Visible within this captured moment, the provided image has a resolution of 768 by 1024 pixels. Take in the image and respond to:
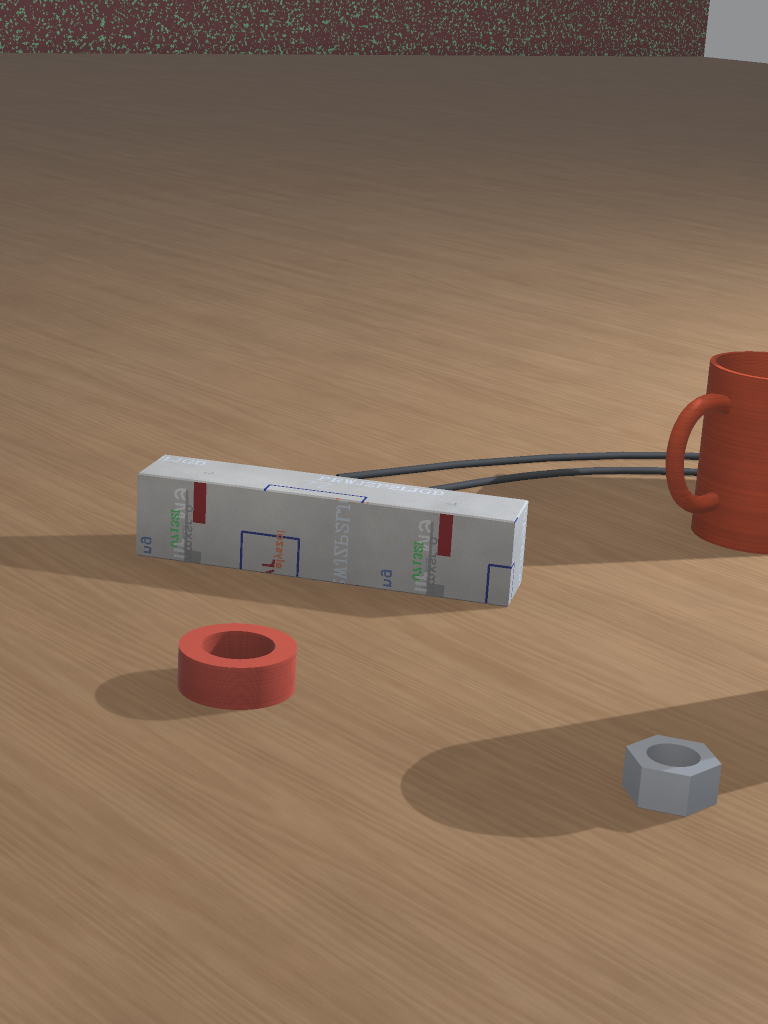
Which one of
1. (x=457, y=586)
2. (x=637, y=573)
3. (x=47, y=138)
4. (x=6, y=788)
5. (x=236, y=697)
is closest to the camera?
(x=6, y=788)

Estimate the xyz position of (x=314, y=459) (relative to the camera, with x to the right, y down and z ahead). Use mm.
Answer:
(-43, -33, 1108)

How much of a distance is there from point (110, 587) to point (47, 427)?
0.979ft

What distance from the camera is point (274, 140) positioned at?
2.857 metres

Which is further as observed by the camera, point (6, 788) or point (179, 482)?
point (179, 482)

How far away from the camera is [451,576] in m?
0.879

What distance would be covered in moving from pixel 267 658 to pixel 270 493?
15.9 centimetres

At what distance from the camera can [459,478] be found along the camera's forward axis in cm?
108.6

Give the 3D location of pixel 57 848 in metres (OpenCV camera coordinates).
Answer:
(-0.114, 0.118, 0.622)

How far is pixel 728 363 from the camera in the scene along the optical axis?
1010mm

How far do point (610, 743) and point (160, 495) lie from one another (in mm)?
289

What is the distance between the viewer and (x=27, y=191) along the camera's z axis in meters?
2.153

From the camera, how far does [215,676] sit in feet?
2.422

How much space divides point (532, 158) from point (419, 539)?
2.035 m

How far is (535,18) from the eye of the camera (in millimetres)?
5659

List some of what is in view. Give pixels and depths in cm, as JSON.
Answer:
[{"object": "box", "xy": [332, 529], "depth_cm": 88.7}]

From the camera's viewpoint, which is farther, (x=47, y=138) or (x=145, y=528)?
(x=47, y=138)

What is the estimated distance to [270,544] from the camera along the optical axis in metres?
0.898
